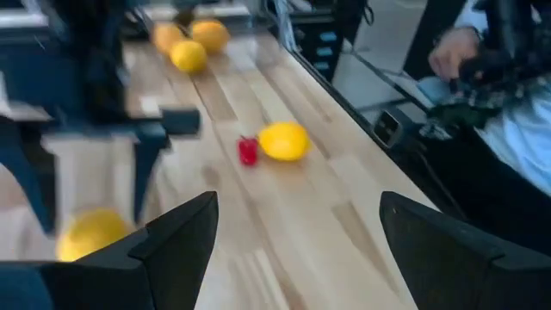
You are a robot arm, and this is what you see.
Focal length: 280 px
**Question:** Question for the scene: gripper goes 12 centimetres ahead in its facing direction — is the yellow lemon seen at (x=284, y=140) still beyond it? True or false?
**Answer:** true

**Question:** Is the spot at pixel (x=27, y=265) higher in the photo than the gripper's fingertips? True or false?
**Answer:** false

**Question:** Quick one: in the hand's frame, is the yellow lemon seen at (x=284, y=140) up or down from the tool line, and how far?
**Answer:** 4.5 centimetres down

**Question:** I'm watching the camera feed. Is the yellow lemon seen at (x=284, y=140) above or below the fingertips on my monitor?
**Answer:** above

